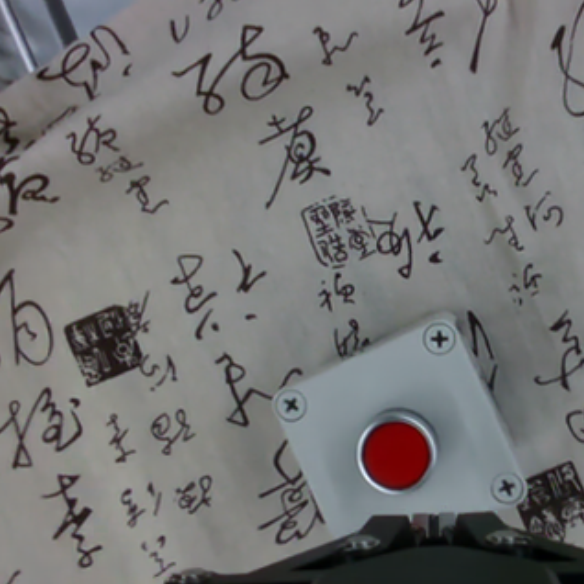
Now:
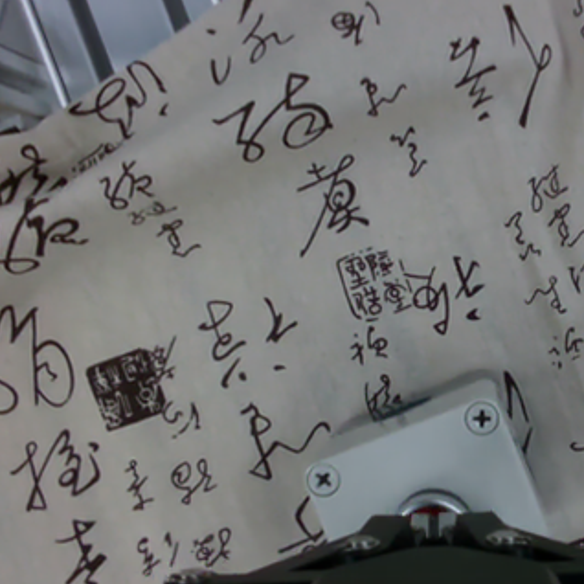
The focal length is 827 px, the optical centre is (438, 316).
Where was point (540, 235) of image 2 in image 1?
[496, 177]
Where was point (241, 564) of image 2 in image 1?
[224, 514]
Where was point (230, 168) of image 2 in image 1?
[192, 121]
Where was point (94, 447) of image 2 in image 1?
[75, 403]
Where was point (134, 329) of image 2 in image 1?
[109, 286]
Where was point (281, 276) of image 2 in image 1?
[248, 228]
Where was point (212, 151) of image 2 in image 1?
[173, 103]
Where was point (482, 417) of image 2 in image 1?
[439, 338]
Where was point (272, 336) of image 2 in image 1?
[242, 287]
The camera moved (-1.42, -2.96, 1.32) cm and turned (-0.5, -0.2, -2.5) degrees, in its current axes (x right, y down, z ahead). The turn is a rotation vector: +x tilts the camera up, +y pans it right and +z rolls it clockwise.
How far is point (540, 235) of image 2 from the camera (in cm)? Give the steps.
Match in image 1: (496, 177)
Lens distortion: small
With the camera's turn undone = (496, 177) rotated by (0.5, 0.2, 2.5) degrees = (505, 172)
Shift in y = 172 − 235 = -63 px
Pixels from centre = 172 − 316 = -144 px
Depth = (focal length × move down − pixels from centre × move ahead) / shift = (827 × (-2.96) − (-144) × 1.32) / (-63) = (-2447.92 − (-190.08)) / (-63) = -2257.84 / (-63) = 35.8 cm
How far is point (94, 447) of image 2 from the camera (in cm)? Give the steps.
Match in image 1: (75, 403)
Lens distortion: small
With the camera's turn undone = (75, 403) rotated by (0.5, 0.2, 2.5) degrees = (75, 380)
Shift in y = 380 − 447 = -67 px
Pixels from centre = 380 − 316 = 64 px
Depth = (focal length × move down − pixels from centre × move ahead) / shift = (827 × (-2.96) − 64 × 1.32) / (-67) = (-2447.92 − 84.48) / (-67) = -2532.4 / (-67) = 37.8 cm
